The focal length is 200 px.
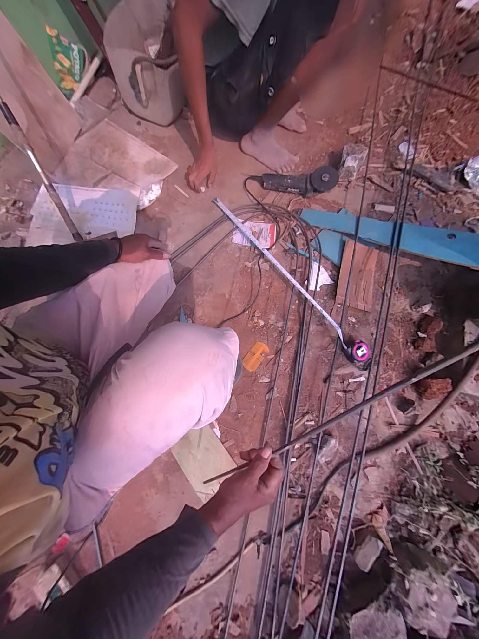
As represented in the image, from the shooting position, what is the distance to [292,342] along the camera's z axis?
70.0cm

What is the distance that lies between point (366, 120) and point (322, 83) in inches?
10.34

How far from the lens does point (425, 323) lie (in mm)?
695

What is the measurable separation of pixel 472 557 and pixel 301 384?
0.584 m

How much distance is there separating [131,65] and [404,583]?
1.746 m

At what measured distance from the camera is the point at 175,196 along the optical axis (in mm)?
822

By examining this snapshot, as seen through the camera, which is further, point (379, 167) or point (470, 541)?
point (379, 167)

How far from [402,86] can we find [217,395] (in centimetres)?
159.1

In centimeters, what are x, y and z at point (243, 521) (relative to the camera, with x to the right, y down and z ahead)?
(1.1, 56.7, 56.9)

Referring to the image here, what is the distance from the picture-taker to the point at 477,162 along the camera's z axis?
75.9 centimetres

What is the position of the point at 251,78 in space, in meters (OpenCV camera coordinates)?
(0.037, -0.723, 0.608)

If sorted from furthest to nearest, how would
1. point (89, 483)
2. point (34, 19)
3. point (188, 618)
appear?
point (34, 19) > point (188, 618) > point (89, 483)

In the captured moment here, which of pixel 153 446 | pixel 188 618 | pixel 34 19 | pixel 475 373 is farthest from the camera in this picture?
pixel 34 19

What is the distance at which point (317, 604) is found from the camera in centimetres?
51.4

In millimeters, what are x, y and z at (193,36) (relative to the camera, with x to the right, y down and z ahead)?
(-123, -751, 539)

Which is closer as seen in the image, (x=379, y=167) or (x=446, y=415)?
(x=446, y=415)

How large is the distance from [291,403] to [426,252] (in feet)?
2.162

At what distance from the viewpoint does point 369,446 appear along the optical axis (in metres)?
0.628

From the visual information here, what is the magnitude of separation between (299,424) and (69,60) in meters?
1.669

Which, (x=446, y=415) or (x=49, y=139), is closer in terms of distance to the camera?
(x=446, y=415)

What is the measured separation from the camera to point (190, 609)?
0.519 metres

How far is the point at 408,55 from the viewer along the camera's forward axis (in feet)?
3.177

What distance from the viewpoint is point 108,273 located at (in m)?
0.419
